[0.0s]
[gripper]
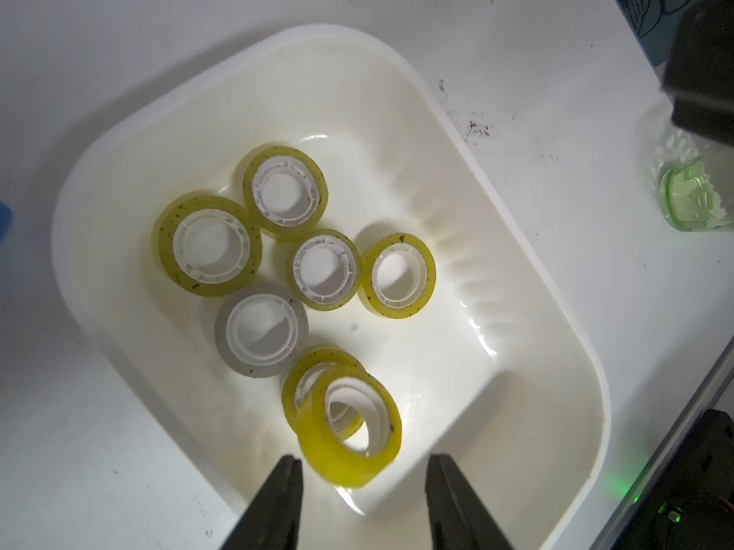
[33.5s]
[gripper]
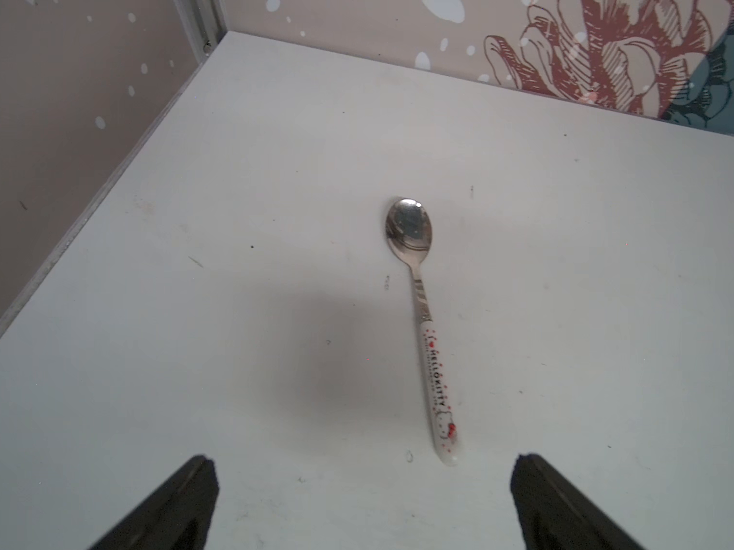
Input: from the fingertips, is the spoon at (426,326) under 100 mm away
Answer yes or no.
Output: No.
